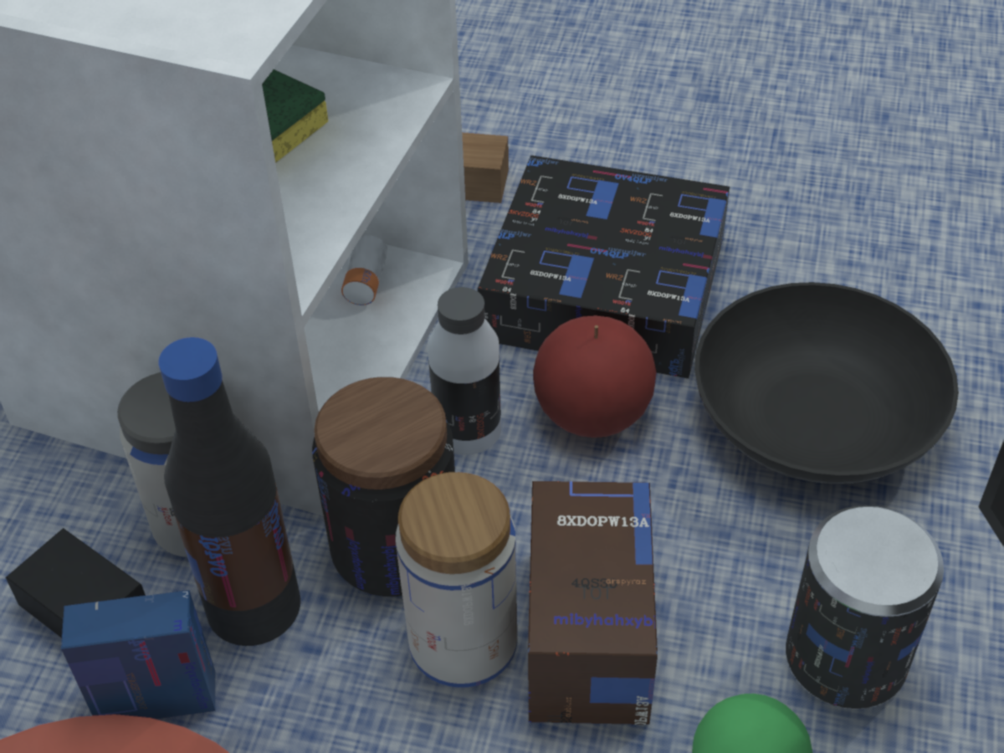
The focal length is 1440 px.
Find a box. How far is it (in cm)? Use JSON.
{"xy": [606, 256], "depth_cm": 104.3}
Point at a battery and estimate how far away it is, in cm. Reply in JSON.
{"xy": [364, 270], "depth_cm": 106.7}
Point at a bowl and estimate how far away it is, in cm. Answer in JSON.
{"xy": [826, 381], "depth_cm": 102.5}
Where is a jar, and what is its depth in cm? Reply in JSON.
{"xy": [458, 578], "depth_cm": 78.3}
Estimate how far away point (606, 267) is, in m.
1.035
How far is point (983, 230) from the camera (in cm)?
113.5
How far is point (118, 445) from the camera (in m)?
0.987
